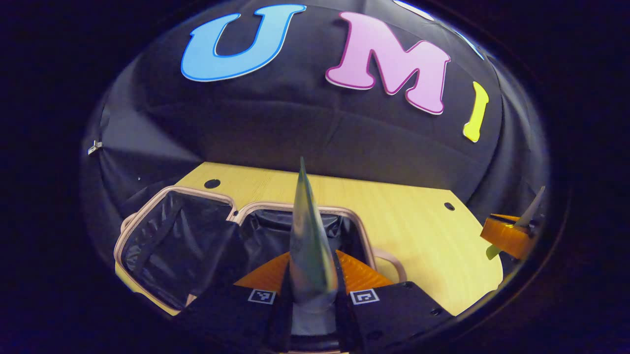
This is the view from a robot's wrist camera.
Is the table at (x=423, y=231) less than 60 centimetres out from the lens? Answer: yes
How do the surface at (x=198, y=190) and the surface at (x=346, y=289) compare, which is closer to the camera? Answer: Looks like the surface at (x=346, y=289).
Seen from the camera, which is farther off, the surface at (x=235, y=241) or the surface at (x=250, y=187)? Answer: the surface at (x=250, y=187)
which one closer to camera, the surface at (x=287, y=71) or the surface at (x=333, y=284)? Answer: The surface at (x=333, y=284) sits closer.
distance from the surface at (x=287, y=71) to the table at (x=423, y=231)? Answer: roughly 60.0 centimetres
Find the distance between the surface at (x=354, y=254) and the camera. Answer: It's roughly 24.3 centimetres from the lens.
